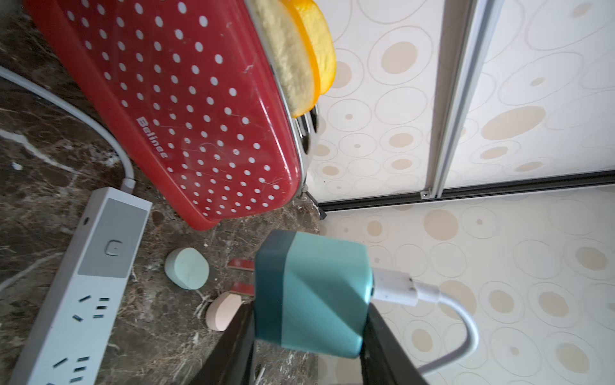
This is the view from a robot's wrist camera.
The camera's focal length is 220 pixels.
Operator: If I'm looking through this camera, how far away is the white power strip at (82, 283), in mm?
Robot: The camera is 181 mm from the white power strip at (82, 283).
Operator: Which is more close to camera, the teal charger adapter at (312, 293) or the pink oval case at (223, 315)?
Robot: That would be the teal charger adapter.
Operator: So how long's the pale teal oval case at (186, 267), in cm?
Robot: Somewhere around 6.1 cm.
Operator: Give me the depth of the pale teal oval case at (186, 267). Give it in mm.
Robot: About 279 mm from the camera.
